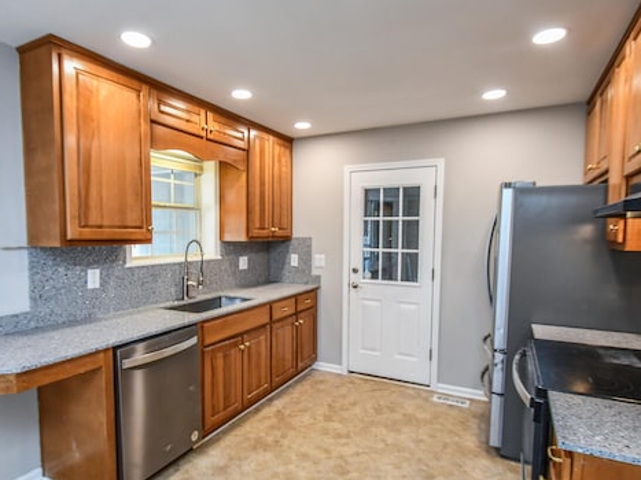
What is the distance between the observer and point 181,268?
118 inches

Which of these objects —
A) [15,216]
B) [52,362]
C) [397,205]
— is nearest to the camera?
[52,362]

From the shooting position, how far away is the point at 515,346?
2.31 meters

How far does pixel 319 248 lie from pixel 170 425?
2135mm

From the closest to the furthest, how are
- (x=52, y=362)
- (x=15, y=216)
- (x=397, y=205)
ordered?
1. (x=52, y=362)
2. (x=15, y=216)
3. (x=397, y=205)

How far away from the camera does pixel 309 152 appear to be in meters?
3.87

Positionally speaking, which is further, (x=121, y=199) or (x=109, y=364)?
(x=121, y=199)

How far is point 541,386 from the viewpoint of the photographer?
4.56 ft

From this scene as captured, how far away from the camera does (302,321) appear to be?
357cm

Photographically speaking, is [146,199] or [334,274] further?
[334,274]

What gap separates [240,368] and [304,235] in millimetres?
1582

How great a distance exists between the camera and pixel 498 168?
313cm

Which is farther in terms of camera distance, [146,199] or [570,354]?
[146,199]

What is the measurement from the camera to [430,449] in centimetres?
247

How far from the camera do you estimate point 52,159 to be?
74.8 inches

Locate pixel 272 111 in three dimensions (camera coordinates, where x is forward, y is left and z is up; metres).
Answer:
(3.06, 0.39, 1.03)

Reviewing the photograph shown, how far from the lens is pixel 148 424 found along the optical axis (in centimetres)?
202

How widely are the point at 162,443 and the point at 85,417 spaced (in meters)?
0.45

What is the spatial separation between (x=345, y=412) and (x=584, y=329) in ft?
5.72

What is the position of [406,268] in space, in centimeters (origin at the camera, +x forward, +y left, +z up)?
(347, -79, -26)

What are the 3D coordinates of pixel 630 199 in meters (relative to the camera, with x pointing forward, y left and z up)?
(1.35, -1.09, 0.14)

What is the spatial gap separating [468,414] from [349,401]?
36.9 inches

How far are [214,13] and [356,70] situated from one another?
912 millimetres
